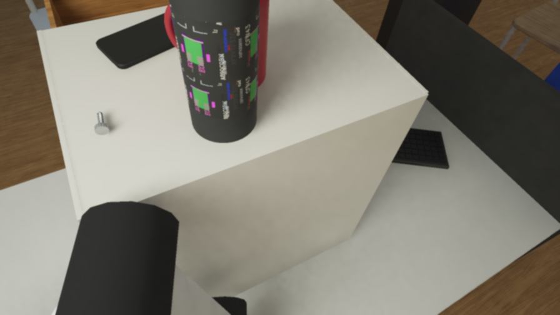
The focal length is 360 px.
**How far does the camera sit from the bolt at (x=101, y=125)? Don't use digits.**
Three hundred eighty-four millimetres

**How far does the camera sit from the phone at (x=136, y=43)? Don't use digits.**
Four hundred seventy-nine millimetres

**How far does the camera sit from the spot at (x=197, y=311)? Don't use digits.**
Three hundred eighty-three millimetres

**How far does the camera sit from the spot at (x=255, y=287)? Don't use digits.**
Seven hundred sixty-four millimetres

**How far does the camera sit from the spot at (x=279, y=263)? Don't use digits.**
Seven hundred twenty-five millimetres

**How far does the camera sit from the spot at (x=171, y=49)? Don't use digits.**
Four hundred eighty-nine millimetres

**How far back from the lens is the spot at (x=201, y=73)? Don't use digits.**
Three hundred twenty-one millimetres

